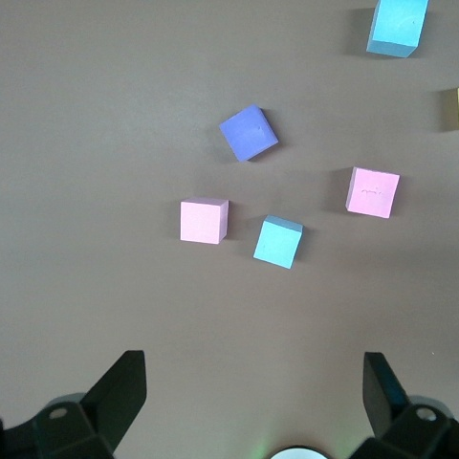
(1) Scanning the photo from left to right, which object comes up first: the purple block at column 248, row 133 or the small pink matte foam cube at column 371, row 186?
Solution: The purple block.
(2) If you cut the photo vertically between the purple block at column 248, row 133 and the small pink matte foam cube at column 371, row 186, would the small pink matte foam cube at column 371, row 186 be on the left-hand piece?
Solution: No.
